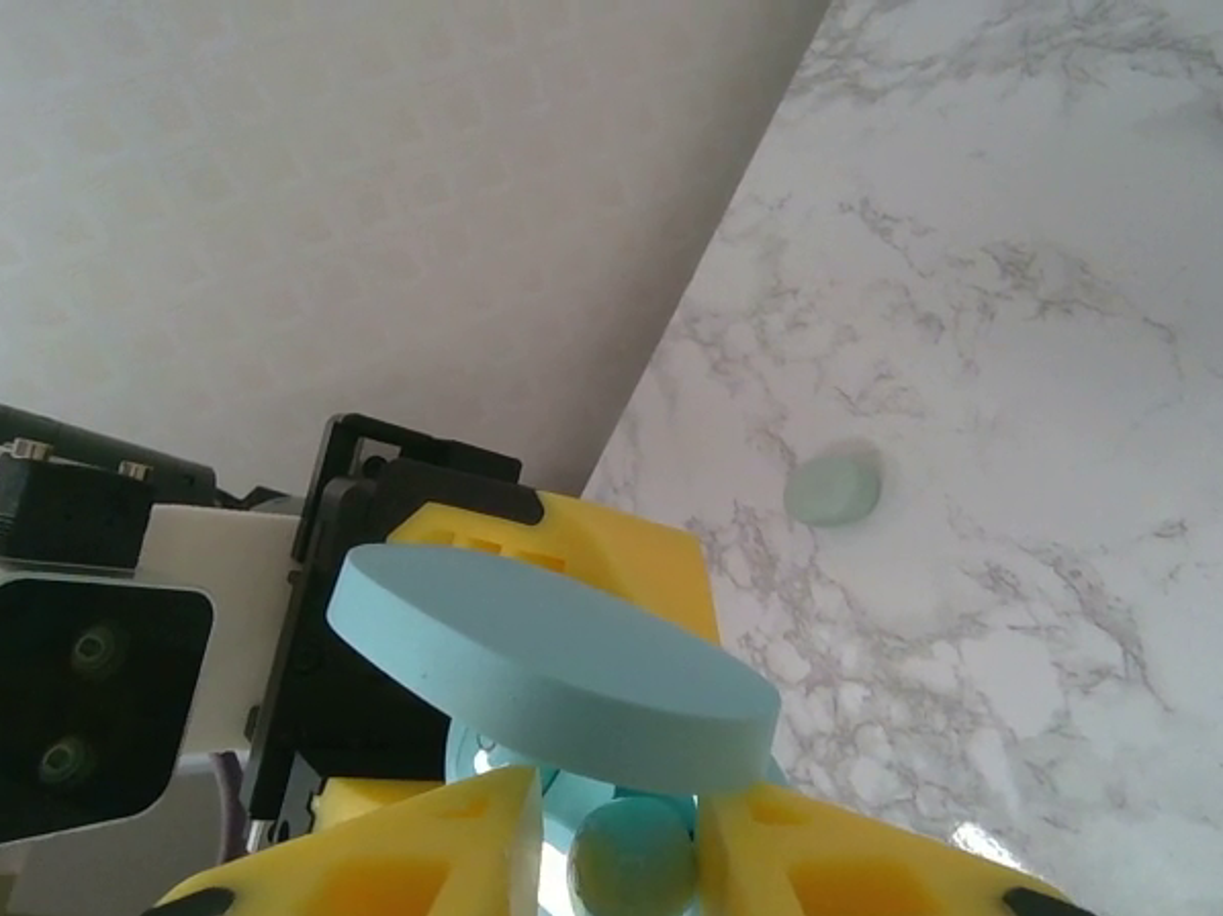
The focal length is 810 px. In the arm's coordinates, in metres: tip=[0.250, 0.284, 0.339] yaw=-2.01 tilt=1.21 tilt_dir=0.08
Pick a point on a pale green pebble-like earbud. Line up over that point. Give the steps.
Pale green pebble-like earbud: pixel (833, 489)
Going straight down, the gripper lands at: (621, 803)
Error right in the image: about -0.189 m (measured parallel to the ground, though from here the point appears right of the landing spot)
Error up in the image: about 0.227 m
Image right, in the arm's axes = (cos(yaw), sin(yaw)) = (cos(-2.01), sin(-2.01)) = (-0.425, -0.905)
Image up, in the arm's axes = (-sin(yaw), cos(yaw)) = (0.905, -0.425)
Move = error right * image right + error up * image up = -0.189 * (-0.425, -0.905) + 0.227 * (0.905, -0.425) = (0.286, 0.075) m
New position = tip + move = (0.250, 0.284) + (0.286, 0.075) = (0.536, 0.359) m
Length of the move = sqrt(0.286^2 + 0.075^2) = 0.296 m
Lined up already (within 0.02 m)? 0.296 >= 0.02, so no
